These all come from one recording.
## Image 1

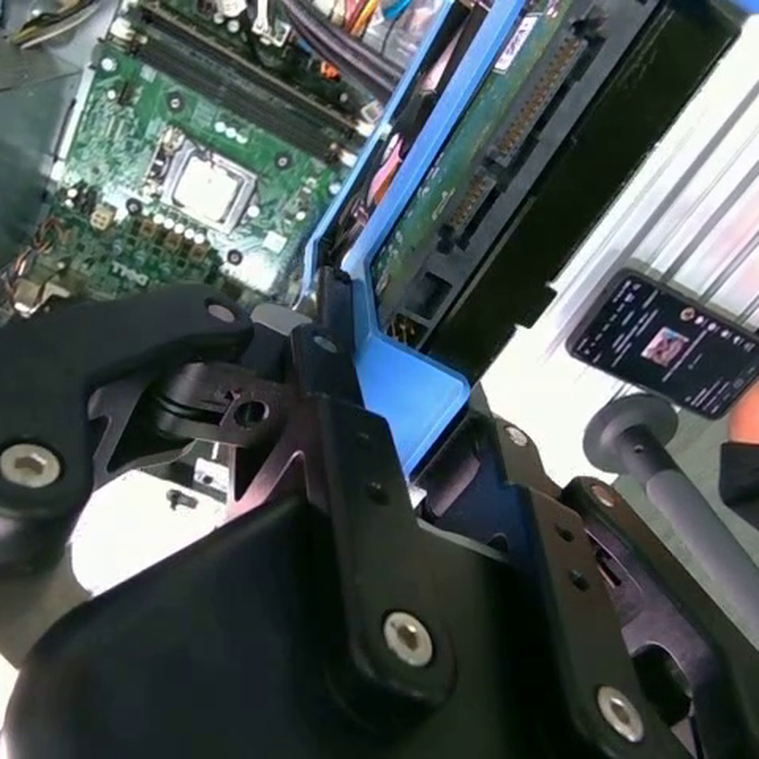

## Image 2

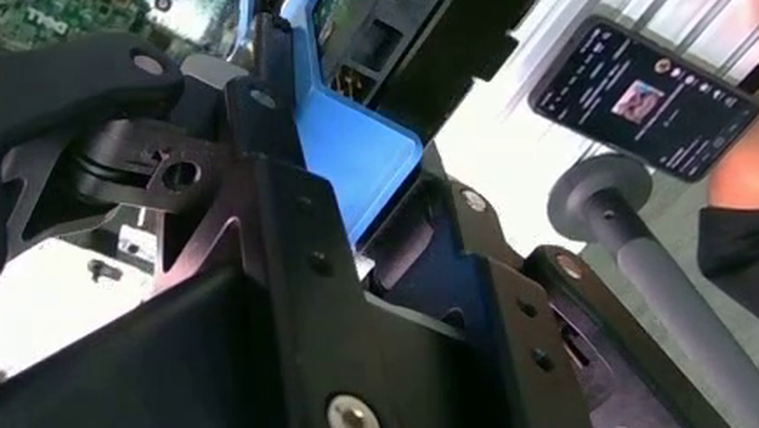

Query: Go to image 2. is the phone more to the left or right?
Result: Right
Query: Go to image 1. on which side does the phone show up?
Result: Right
